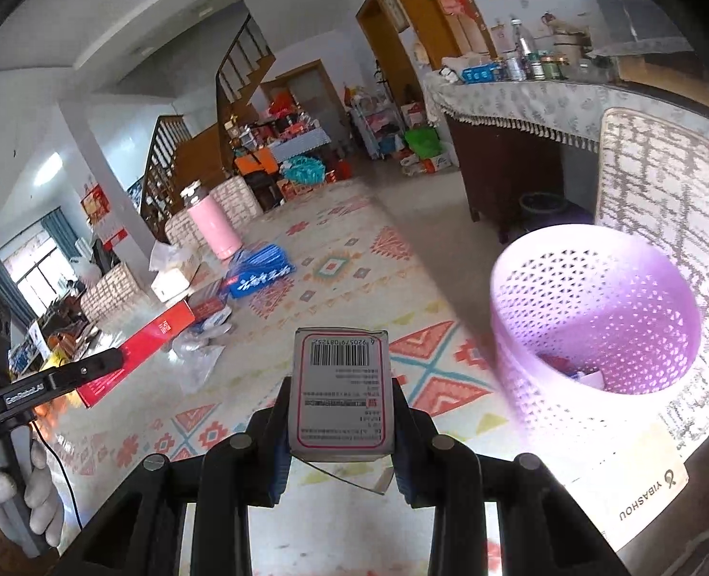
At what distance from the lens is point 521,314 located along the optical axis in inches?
11.68

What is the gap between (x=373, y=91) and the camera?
10.939 feet

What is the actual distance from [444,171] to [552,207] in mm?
1736

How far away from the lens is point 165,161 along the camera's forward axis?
3.56m

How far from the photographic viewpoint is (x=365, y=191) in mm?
598

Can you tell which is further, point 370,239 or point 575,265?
point 370,239

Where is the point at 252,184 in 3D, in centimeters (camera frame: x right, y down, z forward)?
(-97.2, -101.4, 259.6)

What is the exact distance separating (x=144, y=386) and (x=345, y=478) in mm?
363

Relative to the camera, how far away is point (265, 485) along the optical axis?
0.205 feet

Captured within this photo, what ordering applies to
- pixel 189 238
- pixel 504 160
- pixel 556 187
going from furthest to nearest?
pixel 556 187, pixel 504 160, pixel 189 238

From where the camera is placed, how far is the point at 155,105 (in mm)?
3627

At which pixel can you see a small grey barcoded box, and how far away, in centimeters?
(342,393), 9.1 centimeters

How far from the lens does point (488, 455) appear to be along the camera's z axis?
5.67 inches

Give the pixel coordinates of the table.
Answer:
[343,276]

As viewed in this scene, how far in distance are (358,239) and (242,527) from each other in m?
0.40

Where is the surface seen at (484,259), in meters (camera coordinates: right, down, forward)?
(0.697, -0.162, 1.468)

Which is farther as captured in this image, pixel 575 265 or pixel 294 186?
pixel 294 186

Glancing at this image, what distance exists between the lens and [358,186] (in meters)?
0.64

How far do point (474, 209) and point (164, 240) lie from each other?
3325 millimetres

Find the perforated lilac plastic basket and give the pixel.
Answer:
[535, 285]
